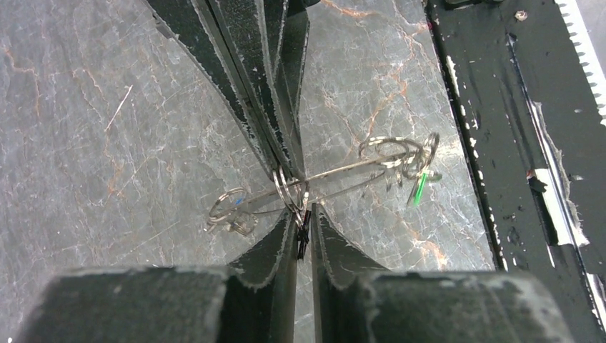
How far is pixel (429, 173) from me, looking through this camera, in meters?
0.305m.

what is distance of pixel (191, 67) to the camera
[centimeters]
38.5cm.

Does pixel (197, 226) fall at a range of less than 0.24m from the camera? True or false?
False.

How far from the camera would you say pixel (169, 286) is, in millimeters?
32mm.

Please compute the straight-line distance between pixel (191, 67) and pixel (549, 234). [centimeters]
42.1cm.

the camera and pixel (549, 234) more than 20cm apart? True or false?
True.

